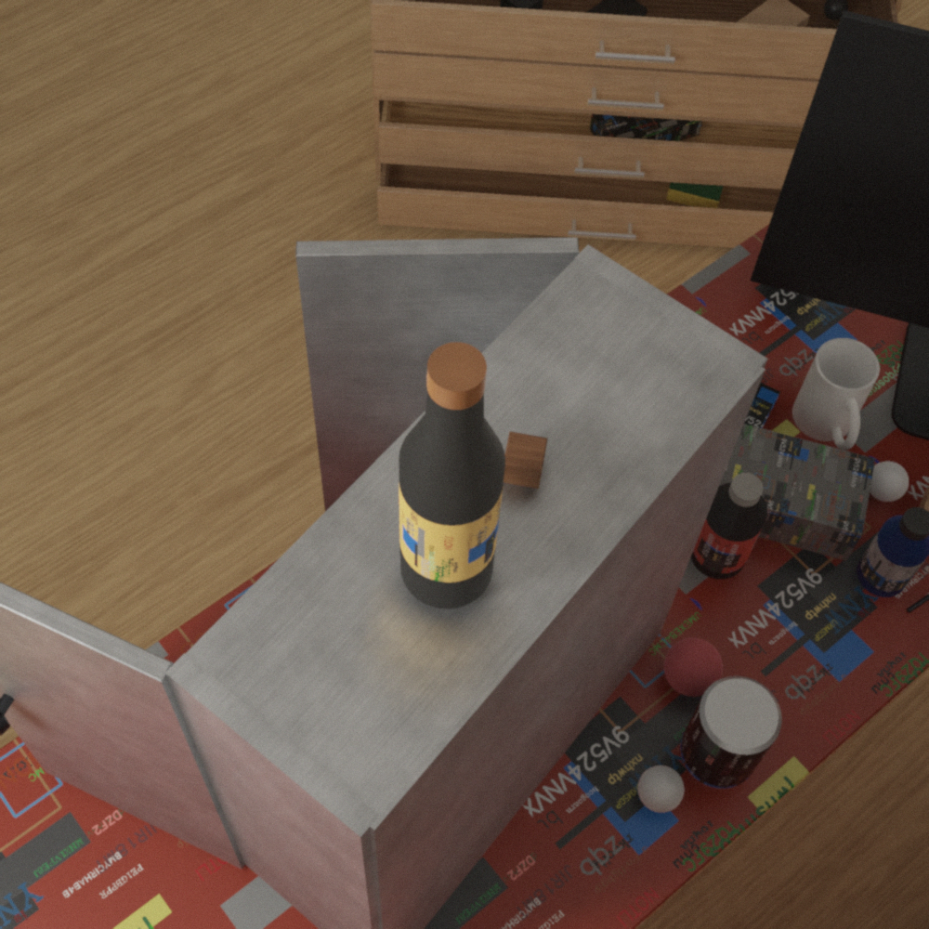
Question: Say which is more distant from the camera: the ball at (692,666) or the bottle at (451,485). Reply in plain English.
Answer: Of the ball at (692,666) and the bottle at (451,485), the one farther from the camera is the ball.

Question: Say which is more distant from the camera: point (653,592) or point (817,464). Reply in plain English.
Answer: Of point (653,592) and point (817,464), the one farther from the camera is point (817,464).

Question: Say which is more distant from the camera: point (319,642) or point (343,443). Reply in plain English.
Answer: Of point (319,642) and point (343,443), the one farther from the camera is point (343,443).

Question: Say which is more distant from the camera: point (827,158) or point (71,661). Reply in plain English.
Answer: Of point (827,158) and point (71,661), the one farther from the camera is point (827,158).

